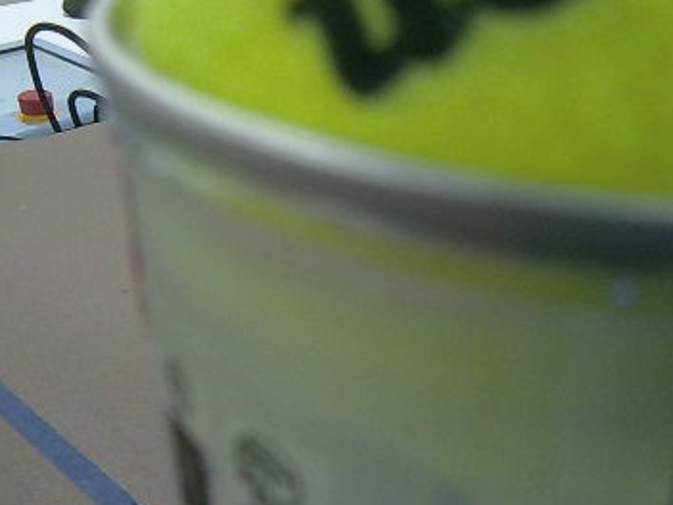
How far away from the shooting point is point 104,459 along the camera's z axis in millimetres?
332

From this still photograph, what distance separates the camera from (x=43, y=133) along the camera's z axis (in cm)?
77.6

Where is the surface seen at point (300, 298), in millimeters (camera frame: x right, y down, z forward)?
(-3, 4, 83)

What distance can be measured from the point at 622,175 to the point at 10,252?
1.407 feet

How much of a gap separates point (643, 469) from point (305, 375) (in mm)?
32

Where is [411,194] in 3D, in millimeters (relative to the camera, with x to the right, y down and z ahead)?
(6, -5, 75)

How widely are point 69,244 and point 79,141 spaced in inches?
5.41

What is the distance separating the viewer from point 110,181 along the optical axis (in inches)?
21.01

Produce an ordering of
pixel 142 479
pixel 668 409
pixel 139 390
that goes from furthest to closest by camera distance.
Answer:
pixel 139 390 > pixel 142 479 > pixel 668 409

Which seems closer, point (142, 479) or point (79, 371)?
point (142, 479)

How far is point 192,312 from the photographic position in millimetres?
95

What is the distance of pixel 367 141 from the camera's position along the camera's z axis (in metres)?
0.08

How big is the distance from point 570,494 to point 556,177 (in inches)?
1.09

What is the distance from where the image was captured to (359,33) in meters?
0.08

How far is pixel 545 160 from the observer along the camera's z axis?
7.7 cm

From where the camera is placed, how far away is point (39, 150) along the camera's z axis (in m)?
0.57

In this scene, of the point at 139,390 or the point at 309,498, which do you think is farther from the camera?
the point at 139,390

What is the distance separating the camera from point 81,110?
0.70 m

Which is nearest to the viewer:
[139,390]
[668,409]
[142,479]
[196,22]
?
[668,409]

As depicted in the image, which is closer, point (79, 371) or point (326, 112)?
point (326, 112)

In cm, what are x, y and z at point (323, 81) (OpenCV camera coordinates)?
(-0.1, -1.6, 8.4)

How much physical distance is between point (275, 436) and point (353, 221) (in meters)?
0.02
